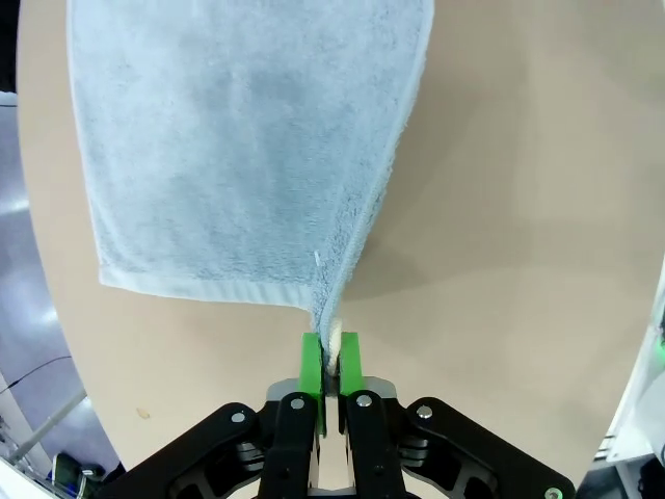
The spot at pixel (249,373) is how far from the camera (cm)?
I'd say 31.4 centimetres.
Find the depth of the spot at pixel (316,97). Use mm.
About 227 millimetres from the camera.
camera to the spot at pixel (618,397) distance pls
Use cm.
Roughly 25.0 centimetres from the viewpoint.
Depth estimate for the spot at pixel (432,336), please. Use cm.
Depth: 26.7 centimetres.
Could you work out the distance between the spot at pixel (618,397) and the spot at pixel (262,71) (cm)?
approx 39.3 centimetres
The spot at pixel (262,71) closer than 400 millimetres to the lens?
yes
